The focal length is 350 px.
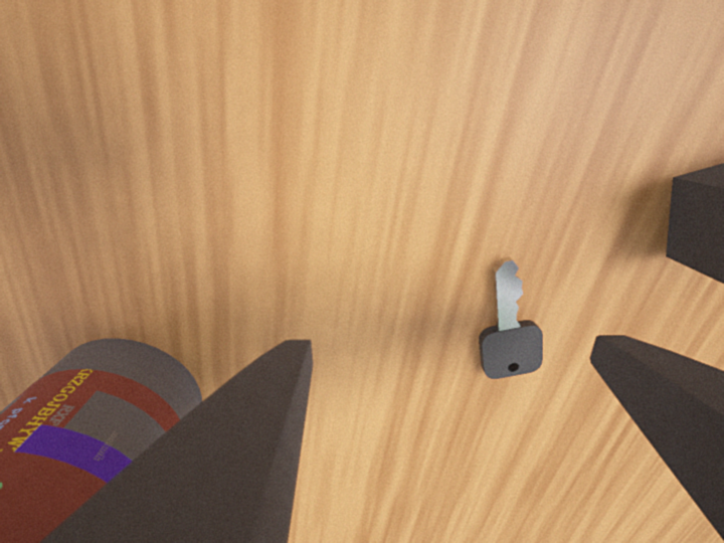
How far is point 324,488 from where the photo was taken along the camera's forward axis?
0.149 m

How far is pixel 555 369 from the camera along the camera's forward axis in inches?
4.94

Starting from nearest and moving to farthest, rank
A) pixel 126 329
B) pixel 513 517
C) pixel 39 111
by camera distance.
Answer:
pixel 39 111
pixel 126 329
pixel 513 517

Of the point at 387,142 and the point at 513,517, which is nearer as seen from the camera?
the point at 387,142

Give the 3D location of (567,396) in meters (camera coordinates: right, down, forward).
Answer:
(0.077, 0.047, 0.131)

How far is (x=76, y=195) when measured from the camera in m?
0.095

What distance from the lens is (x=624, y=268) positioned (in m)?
0.109

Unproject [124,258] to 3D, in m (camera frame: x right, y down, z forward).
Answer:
(-0.069, -0.004, 0.103)

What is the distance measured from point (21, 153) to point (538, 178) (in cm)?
13.6

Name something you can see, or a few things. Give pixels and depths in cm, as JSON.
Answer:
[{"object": "key", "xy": [509, 331], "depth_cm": 11.3}]

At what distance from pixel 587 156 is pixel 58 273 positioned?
15.4 centimetres

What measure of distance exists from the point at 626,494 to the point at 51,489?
209 millimetres

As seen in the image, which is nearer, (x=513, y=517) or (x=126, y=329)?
(x=126, y=329)

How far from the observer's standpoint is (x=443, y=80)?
0.086m

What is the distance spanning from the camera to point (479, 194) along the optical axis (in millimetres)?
98

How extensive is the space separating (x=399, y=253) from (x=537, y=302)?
1.91 inches

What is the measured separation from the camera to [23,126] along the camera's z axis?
8.7cm

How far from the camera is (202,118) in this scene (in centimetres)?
8.8
